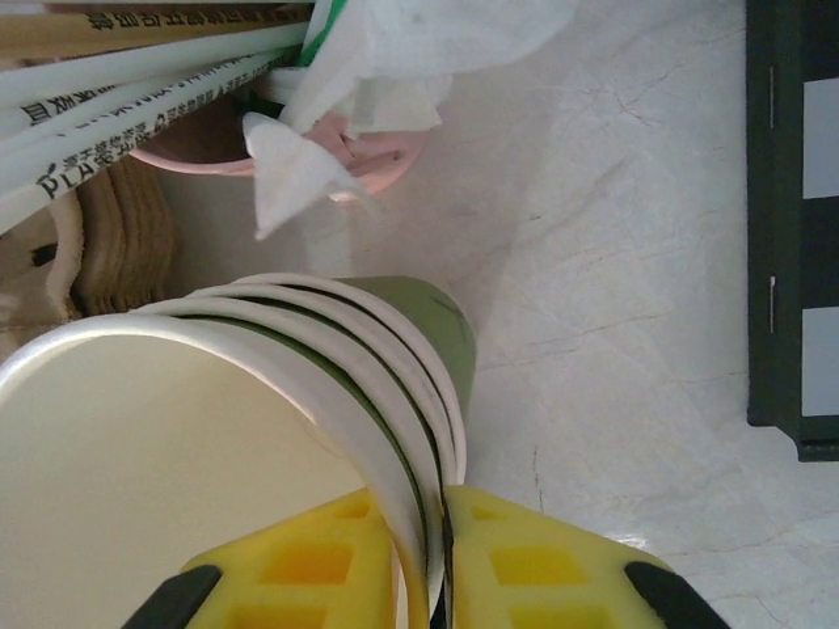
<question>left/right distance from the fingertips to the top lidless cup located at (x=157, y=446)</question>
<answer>left by 0.066 meters</answer>
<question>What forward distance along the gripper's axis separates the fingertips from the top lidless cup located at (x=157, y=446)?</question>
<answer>about 0.034 meters</answer>
